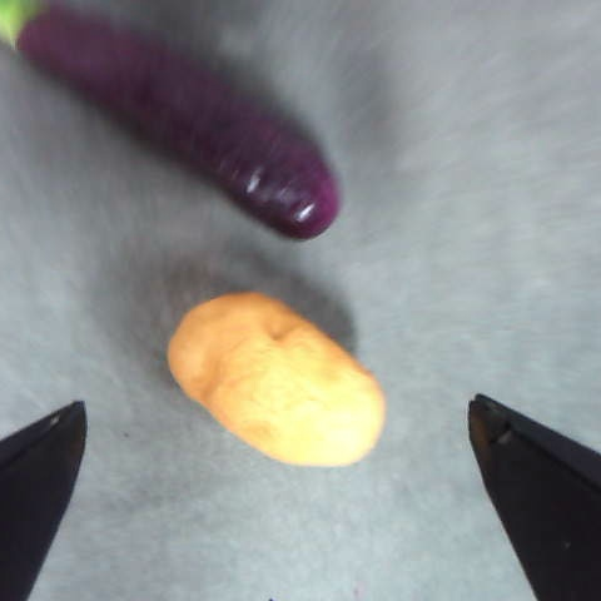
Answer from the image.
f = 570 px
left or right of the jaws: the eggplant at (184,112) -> left
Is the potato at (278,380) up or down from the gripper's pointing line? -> down
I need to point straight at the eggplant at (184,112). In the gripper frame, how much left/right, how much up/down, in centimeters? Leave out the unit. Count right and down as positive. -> (-3.8, -6.3)
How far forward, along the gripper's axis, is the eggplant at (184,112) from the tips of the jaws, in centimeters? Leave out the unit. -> 12.2
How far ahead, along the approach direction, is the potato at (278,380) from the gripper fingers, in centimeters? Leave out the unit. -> 7.5
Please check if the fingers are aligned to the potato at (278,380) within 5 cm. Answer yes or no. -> Yes
